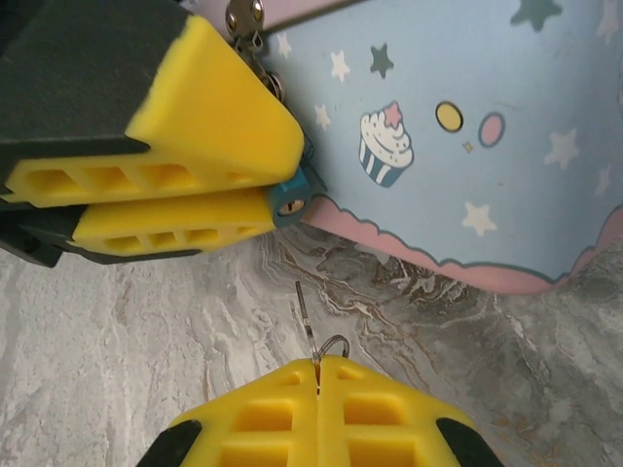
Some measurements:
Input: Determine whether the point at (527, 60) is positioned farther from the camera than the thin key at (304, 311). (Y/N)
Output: N.
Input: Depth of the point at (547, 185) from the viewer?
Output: 7.1 cm.
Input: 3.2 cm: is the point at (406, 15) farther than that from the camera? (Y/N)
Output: Y.
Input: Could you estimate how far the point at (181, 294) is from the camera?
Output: 23.5 cm.
